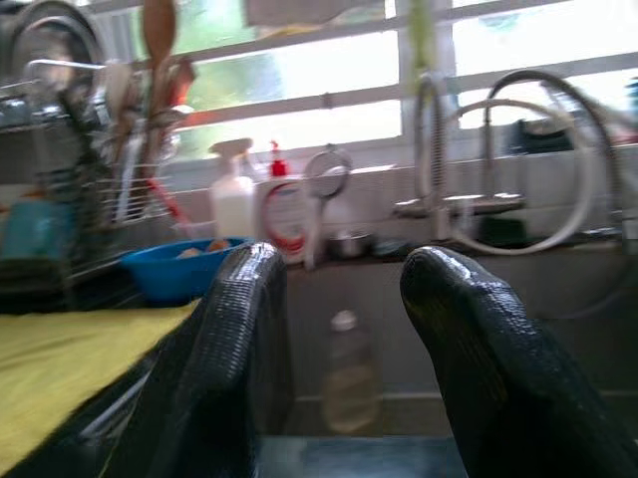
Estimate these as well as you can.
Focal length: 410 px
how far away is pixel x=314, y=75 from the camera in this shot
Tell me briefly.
Maybe 69.8 cm.
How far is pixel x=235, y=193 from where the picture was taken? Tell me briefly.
I'd estimate 62.7 cm.
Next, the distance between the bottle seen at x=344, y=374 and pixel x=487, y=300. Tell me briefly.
roughly 50.5 cm
